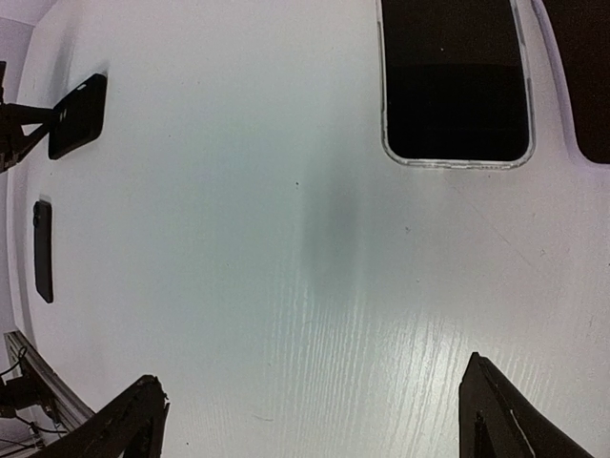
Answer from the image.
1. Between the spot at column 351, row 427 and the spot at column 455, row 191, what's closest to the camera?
spot at column 455, row 191
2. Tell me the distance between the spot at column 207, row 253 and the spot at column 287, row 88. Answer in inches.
4.8
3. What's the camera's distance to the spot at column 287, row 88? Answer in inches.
7.4
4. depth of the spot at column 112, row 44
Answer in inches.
11.4
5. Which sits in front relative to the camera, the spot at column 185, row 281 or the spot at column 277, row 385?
spot at column 277, row 385
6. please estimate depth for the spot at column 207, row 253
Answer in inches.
8.7
